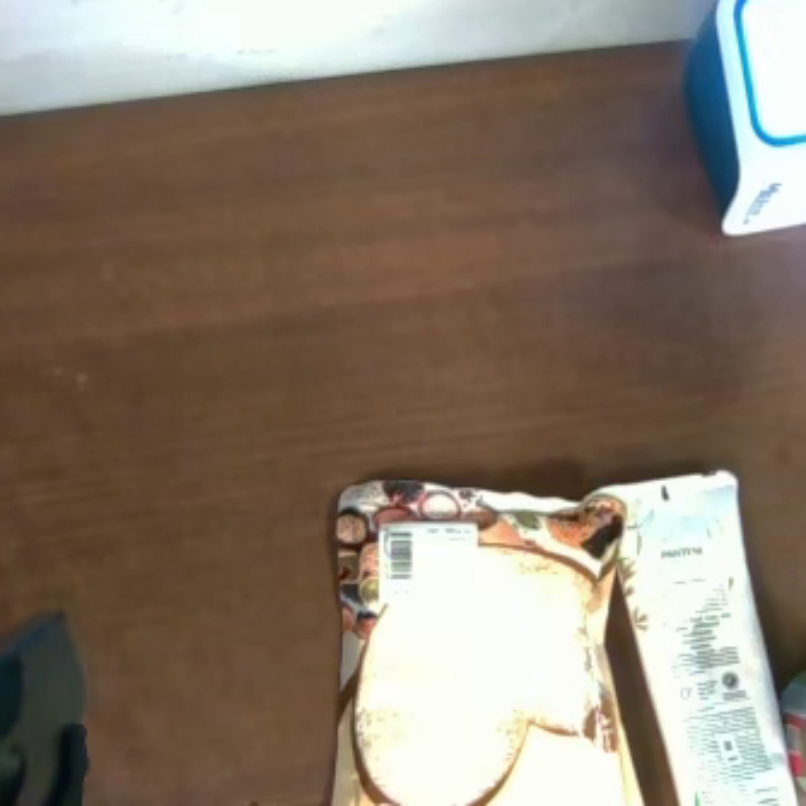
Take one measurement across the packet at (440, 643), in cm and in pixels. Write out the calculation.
Actual size: about 13.0 cm
Edges: (343, 643), (602, 643)
Size in pixels = 602 - 343 = 259 px
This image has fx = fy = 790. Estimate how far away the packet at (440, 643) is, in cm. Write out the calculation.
Distance from the camera = focal length * actual size / size in pixels = 790 * 13.0 / 259 = 39.7 cm
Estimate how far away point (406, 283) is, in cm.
45.5
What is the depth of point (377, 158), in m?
0.47
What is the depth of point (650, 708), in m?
0.38
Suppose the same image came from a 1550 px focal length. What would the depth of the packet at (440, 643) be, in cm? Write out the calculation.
Distance from the camera = focal length * actual size / size in pixels = 1550 * 13.0 / 259 = 77.8 cm
